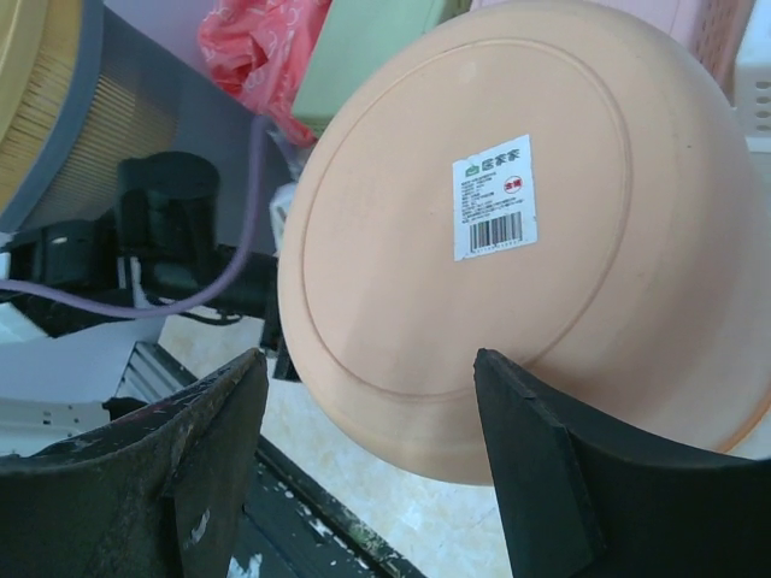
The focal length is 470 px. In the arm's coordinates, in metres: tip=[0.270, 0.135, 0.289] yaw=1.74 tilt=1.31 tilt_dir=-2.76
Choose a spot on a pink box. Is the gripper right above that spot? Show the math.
Pink box: at (707, 27)
Spot straight below the gripper: (418, 370)
Offset right in the picture ~ 0.124 m
Offset up in the picture ~ 0.241 m
Picture right, in the arm's axes = (cos(yaw), sin(yaw)) = (cos(1.74), sin(1.74)) = (-0.168, 0.986)
Picture up, in the arm's axes = (-sin(yaw), cos(yaw)) = (-0.986, -0.168)
Move = offset right * picture right + offset up * picture up = 0.124 * (-0.168, 0.986) + 0.241 * (-0.986, -0.168) = (-0.258, 0.082) m
New position = tip + move = (0.270, 0.135) + (-0.258, 0.082) = (0.012, 0.217) m
Distance to move = sqrt((-0.258)**2 + 0.082**2) = 0.271 m
Lined up (within 0.02 m)? 0.271 >= 0.02, so no
